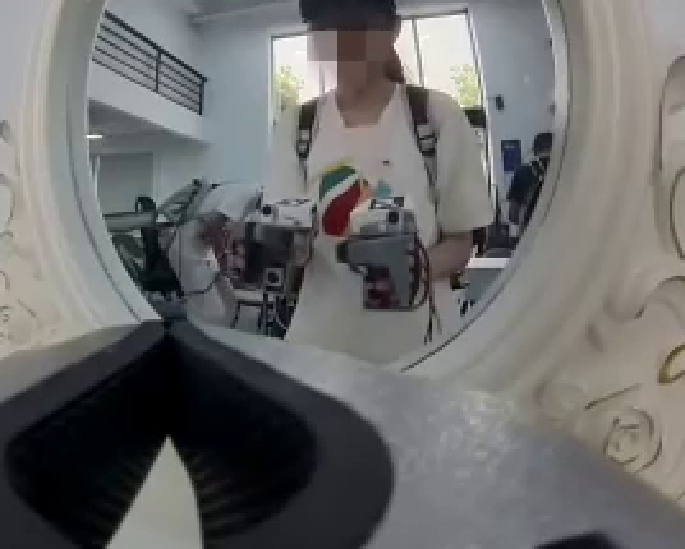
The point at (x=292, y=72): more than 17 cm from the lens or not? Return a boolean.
True
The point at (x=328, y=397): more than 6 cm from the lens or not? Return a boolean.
True
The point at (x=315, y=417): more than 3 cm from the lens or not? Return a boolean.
True
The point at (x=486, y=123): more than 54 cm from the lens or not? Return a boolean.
False
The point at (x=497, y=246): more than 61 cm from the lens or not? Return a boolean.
False
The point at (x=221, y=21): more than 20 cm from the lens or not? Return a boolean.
True
